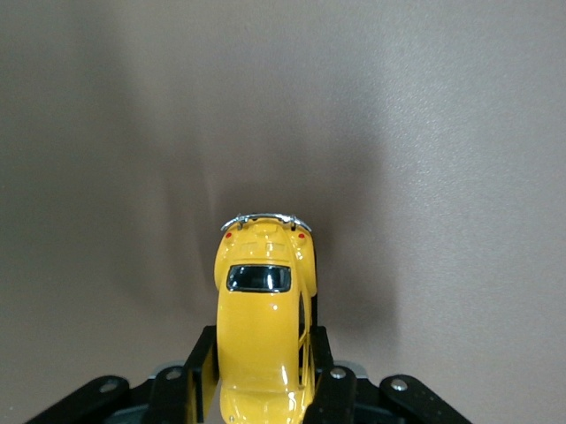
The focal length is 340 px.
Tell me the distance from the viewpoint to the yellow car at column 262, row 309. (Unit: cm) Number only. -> 13.3
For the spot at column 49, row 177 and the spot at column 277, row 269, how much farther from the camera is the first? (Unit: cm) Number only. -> 4.3
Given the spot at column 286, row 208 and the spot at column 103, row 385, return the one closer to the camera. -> spot at column 103, row 385
